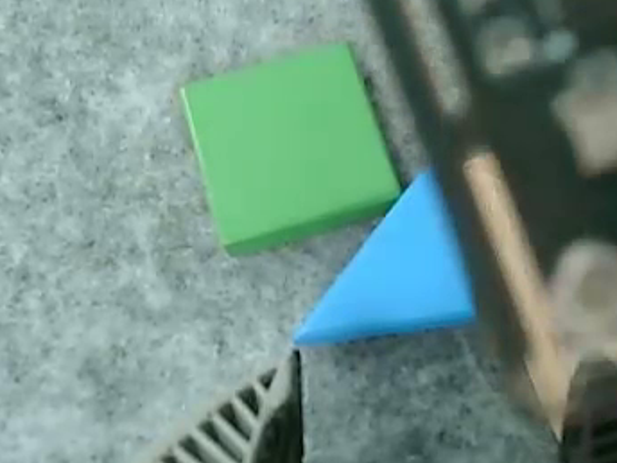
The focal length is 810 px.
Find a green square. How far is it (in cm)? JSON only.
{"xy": [284, 130], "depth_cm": 14.1}
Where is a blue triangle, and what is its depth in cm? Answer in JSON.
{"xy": [404, 284], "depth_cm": 13.0}
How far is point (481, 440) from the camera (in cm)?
13.8
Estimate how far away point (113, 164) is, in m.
0.145
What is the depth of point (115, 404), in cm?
13.6
